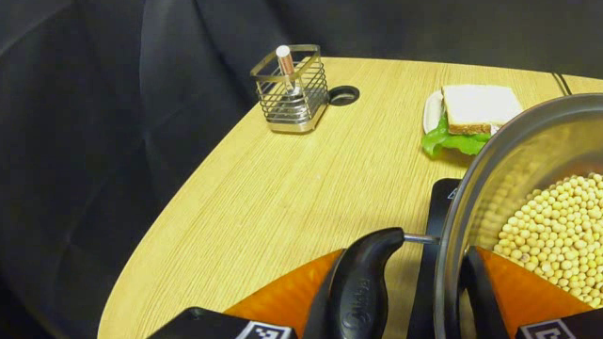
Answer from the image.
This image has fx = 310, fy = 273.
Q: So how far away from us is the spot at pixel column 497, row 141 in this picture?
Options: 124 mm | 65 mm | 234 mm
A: 124 mm
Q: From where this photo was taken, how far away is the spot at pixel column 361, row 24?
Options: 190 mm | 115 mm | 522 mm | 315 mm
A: 522 mm
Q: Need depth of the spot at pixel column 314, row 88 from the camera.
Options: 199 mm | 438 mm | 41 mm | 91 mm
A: 438 mm
